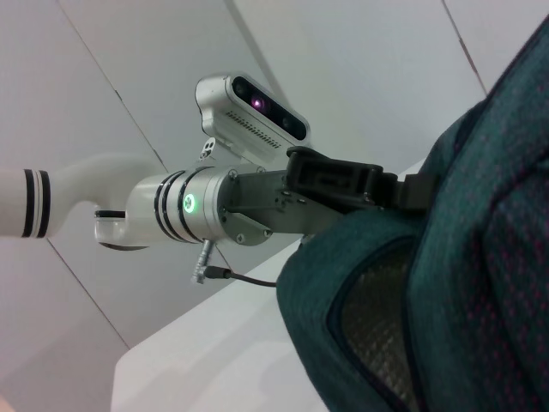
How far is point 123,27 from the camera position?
139.4cm

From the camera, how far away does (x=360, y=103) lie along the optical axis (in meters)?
0.955

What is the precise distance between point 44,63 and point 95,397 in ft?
3.183

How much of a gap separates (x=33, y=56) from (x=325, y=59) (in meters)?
0.838

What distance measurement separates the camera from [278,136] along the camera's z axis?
1.432 ft

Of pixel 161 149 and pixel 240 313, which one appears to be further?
pixel 161 149

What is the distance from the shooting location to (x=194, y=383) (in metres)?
0.564

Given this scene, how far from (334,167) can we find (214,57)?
1252mm

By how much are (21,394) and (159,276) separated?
52.6 centimetres

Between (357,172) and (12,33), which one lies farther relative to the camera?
(12,33)

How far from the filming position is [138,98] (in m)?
1.433

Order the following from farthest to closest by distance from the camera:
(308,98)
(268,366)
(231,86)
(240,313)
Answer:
(308,98), (240,313), (268,366), (231,86)

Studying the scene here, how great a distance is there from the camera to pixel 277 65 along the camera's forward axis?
1.378 metres

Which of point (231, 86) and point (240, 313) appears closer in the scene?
point (231, 86)

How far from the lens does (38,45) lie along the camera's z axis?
1369 mm

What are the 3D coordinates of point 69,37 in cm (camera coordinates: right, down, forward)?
(-55.5, -45.0, 137.8)

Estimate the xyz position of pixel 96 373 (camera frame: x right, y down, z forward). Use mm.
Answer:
(-546, 492, 1558)

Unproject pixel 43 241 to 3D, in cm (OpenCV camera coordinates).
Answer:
(-65.8, 9.2, 145.5)

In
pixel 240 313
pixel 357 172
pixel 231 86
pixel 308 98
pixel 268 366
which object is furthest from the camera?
pixel 308 98

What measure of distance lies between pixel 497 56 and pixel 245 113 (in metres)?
0.342

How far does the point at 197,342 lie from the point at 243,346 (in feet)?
0.311

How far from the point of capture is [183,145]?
1473mm

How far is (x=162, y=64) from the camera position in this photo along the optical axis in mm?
1426
